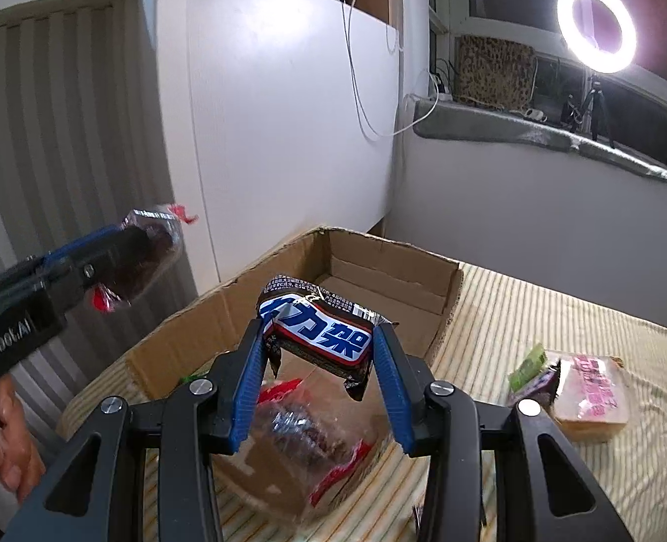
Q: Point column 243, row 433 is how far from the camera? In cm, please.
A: 7.3 centimetres.
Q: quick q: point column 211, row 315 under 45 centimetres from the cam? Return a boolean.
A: True
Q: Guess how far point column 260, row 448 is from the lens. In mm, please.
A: 178 millimetres.
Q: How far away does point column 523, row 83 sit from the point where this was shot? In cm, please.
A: 93.6 centimetres.
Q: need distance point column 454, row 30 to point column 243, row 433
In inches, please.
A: 61.3 inches.
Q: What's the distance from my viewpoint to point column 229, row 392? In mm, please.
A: 75 millimetres.
